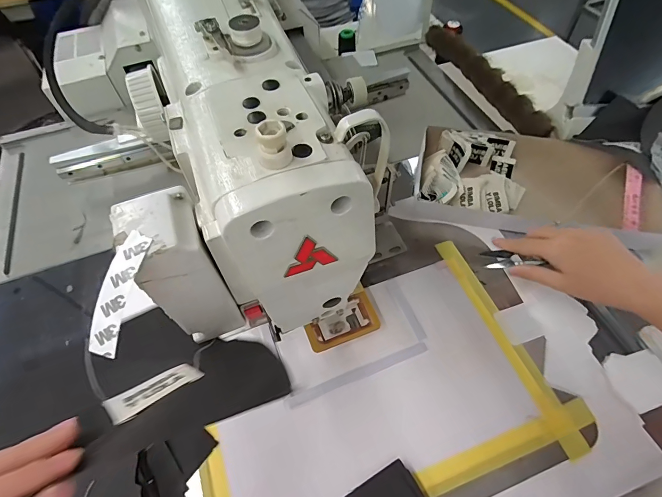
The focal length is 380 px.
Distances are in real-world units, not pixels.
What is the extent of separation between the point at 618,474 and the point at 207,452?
1.286 ft

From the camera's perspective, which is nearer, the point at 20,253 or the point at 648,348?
the point at 648,348

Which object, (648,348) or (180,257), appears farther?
(648,348)

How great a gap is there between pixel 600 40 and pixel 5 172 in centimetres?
92.1

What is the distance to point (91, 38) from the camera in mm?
719

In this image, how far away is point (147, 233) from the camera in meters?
0.21

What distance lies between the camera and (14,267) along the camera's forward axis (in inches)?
20.51

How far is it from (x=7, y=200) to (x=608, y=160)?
890mm

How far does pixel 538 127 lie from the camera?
601 millimetres

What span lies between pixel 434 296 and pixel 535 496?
21.4cm

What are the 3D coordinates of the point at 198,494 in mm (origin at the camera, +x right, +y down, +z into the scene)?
(-124, 231, 348)

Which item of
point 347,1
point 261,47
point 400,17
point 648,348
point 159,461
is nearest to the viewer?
point 261,47

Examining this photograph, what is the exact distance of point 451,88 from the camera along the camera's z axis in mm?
697

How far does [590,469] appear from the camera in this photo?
0.35 metres

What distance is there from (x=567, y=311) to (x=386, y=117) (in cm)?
41.7

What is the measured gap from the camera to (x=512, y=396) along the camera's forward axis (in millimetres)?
389

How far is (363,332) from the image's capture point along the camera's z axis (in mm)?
413

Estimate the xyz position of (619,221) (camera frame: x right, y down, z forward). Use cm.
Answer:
(38.9, -3.6, 50.7)

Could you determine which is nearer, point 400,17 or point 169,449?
point 169,449

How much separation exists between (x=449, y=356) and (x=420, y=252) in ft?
0.46

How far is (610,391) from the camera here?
0.39m

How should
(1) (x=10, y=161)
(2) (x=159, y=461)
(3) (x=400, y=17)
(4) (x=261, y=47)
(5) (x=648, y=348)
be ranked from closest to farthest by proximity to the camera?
(4) (x=261, y=47)
(2) (x=159, y=461)
(5) (x=648, y=348)
(1) (x=10, y=161)
(3) (x=400, y=17)

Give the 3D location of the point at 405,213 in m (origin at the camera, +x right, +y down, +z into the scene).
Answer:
(0.102, -0.048, 0.512)
